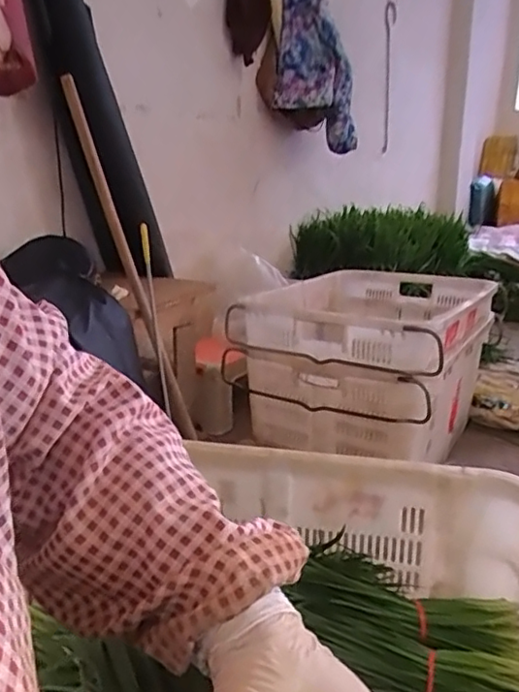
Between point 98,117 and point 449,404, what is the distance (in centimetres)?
108.2

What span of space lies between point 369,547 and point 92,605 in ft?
1.951

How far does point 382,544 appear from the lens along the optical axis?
83.9cm

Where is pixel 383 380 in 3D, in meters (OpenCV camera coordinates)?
(0.256, 0.071, 1.235)

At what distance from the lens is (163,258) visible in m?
1.522

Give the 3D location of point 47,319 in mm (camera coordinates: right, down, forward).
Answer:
(-118, -15, 327)

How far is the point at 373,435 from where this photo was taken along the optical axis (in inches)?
51.97

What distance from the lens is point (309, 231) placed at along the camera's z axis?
2496mm

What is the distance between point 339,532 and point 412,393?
0.459 m

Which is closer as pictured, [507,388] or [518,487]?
[518,487]

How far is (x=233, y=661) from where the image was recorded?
26.5 centimetres

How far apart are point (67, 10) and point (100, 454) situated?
122.9 centimetres

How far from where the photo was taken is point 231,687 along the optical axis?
10.13 inches

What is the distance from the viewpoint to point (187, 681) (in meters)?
0.321

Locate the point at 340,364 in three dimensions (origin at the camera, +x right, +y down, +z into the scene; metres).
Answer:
(0.172, 0.041, 1.275)

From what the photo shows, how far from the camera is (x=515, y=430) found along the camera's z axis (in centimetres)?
179.0

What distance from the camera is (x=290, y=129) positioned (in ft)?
6.959

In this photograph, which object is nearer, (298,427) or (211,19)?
(298,427)

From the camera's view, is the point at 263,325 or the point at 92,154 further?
the point at 263,325

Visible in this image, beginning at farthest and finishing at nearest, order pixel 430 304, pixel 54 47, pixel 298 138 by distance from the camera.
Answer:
1. pixel 298 138
2. pixel 430 304
3. pixel 54 47

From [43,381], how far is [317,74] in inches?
74.82

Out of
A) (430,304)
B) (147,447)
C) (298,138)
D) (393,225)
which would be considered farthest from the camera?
(393,225)

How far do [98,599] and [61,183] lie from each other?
1162 millimetres
